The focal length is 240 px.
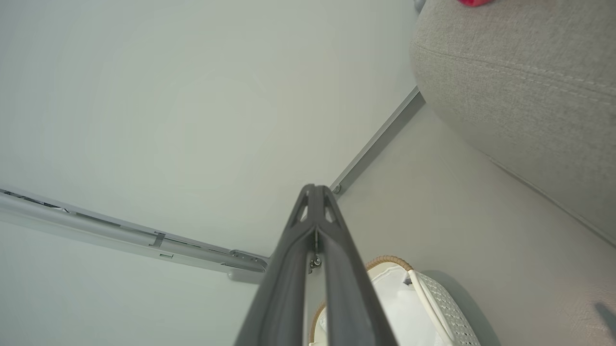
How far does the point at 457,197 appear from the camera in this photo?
0.505 meters

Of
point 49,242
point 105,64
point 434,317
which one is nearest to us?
point 434,317

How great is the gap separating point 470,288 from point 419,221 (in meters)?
0.169

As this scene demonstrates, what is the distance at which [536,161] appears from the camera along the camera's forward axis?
21.4 centimetres

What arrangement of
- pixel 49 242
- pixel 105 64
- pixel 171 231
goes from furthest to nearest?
pixel 171 231 > pixel 49 242 > pixel 105 64

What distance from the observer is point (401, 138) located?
0.718 meters

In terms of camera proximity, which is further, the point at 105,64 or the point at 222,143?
the point at 222,143

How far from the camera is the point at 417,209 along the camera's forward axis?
0.575 meters

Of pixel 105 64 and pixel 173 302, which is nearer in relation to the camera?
pixel 105 64

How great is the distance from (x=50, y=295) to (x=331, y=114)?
78.5cm

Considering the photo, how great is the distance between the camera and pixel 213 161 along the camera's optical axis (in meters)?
0.674

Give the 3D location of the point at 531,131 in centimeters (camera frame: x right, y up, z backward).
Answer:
(18.8, 3.4, -19.2)

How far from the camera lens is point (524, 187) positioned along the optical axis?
41.1 cm

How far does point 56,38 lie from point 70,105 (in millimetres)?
143

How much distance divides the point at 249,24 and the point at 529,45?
1.640 ft

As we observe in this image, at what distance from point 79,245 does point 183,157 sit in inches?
13.47

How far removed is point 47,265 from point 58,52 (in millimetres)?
477

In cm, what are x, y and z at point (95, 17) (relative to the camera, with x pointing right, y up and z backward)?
(-41.7, 30.5, -43.5)

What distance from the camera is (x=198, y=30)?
493 millimetres

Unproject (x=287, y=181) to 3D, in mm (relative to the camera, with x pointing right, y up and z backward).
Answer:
(-65, -30, -757)

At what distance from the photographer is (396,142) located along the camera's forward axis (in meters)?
0.727

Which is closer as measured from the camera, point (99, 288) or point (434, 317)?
point (434, 317)

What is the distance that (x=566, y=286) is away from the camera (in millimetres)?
318
